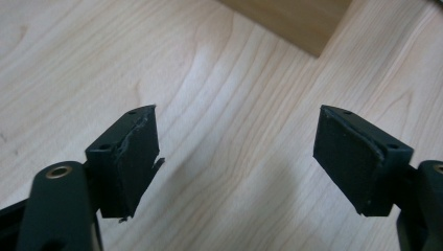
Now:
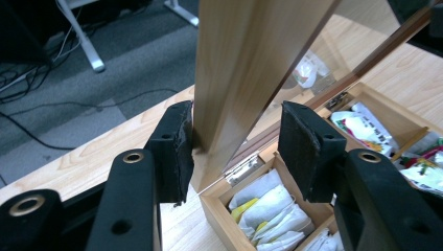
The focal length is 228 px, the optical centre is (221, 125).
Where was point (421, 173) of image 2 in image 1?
out of view
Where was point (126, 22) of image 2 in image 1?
out of view
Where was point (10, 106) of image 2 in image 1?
out of view
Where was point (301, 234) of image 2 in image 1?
out of view
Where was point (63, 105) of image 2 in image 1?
out of view
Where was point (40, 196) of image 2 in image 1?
on the gripper
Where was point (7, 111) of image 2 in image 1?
out of view
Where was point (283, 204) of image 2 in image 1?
out of view
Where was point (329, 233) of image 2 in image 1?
out of view
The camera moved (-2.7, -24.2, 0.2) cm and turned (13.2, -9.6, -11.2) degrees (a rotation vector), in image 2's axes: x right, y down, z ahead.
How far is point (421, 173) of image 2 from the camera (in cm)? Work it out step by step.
Match in image 1: out of view, so can't triangulate
Estimated depth ≈ 21.6 cm
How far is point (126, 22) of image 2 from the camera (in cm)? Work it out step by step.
Match in image 1: out of view, so can't triangulate
Estimated depth ≈ 180.7 cm
